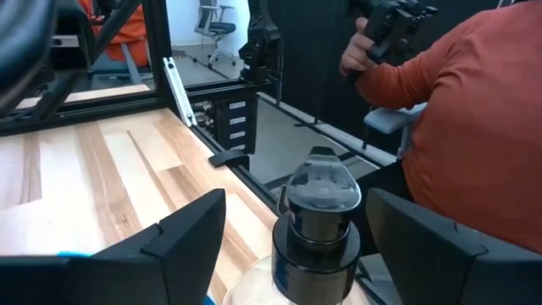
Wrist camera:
Under 0.81 in from my fingertips to the black cap at pixel <318, 215>?
no
